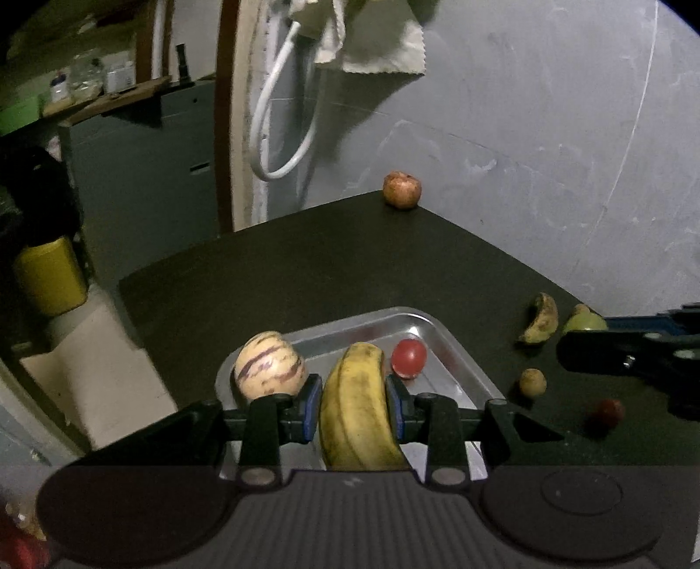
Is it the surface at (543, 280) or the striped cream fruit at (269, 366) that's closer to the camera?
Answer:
The striped cream fruit at (269, 366).
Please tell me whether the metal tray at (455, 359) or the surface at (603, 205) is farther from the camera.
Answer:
The surface at (603, 205).
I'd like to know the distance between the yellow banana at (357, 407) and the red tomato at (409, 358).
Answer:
~13.3 centimetres.
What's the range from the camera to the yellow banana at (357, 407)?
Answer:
~12.8 centimetres.
